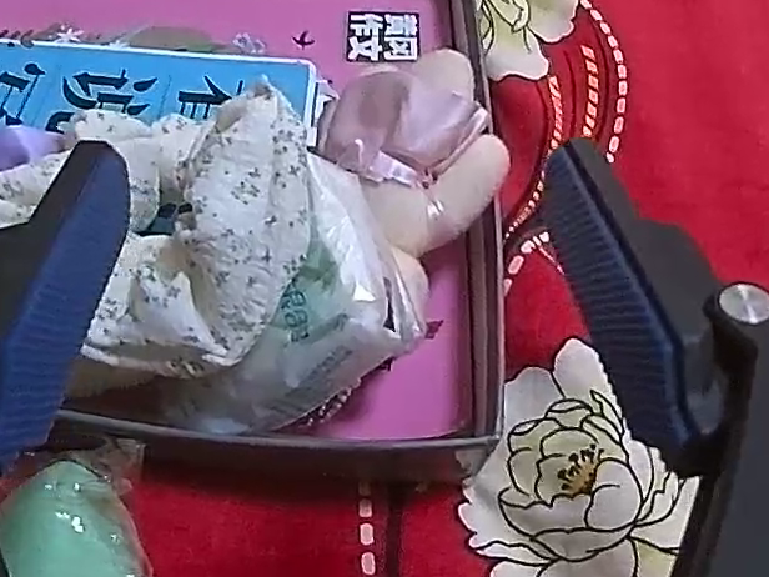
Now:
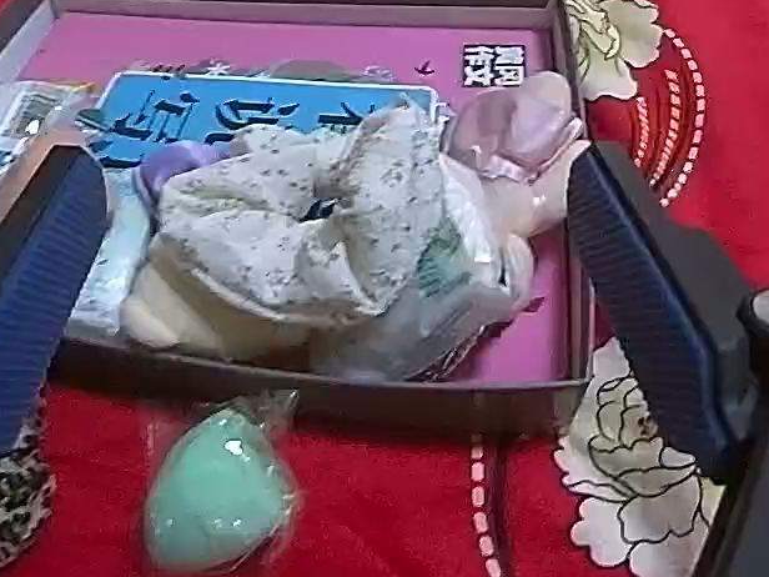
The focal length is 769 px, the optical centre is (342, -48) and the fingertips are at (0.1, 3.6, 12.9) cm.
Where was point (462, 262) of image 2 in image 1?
[337, 300]
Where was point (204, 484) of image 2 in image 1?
[38, 556]
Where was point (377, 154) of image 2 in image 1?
[227, 161]
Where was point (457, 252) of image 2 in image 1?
[331, 286]
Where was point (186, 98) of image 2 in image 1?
[31, 69]
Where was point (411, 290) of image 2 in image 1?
[273, 333]
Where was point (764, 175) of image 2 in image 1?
[696, 172]
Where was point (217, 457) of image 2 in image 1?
[53, 520]
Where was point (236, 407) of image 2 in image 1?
[74, 459]
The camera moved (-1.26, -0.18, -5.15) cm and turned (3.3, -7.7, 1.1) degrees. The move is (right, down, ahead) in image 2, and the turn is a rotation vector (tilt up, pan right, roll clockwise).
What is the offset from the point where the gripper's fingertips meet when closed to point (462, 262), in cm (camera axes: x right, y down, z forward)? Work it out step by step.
Same point in image 1: (337, 300)
Lens distortion: noticeable, but triangulation still works here
Corrected for the turn = (337, 300) rotated by (-3.3, 7.7, -1.1) degrees = (450, 357)
Parallax in y = 357 - 262 = 95 px
Pixels from centre = 357 - (-48) = 405 px
Depth = (focal length * move down - pixels from centre * move ahead) / parallax = (769 * (-0.18) - 405 * (-5.15)) / 95 = (-138.42 - (-2085.75)) / 95 = 1947.33 / 95 = 20.5 cm
Right of the camera ≈ 3.4 cm
Down from the camera ≈ 8.9 cm
Offset = (right, down, depth) - fingertips = (3.4, 8.9, 20.5) - (0.1, 3.6, 12.9) = (3.3, 5.3, 7.6) cm
Is that point where the fingertips would close? no
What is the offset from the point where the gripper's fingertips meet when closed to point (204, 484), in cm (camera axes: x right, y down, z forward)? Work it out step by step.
Same point in image 1: (38, 556)
Lens distortion: too large to triangulate
Depth ≈ 17.8 cm
Right of the camera ≈ -3.9 cm
Down from the camera ≈ 15.2 cm
Offset = (right, down, depth) - fingertips = (-3.9, 15.2, 17.8) - (0.1, 3.6, 12.9) = (-4.0, 11.6, 4.9) cm
Is that point where the fingertips would close? no
